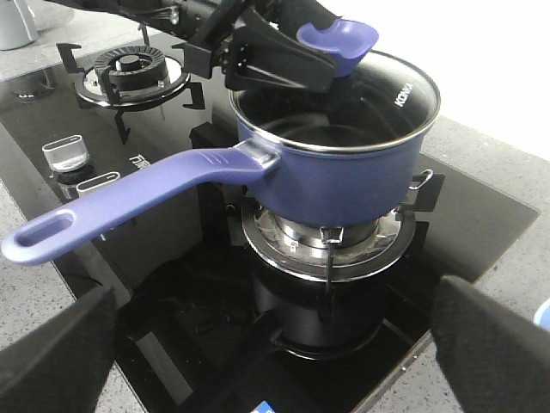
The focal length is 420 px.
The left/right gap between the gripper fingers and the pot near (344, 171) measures 1.9 inches right.
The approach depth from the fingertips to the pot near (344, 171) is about 7.5 inches.
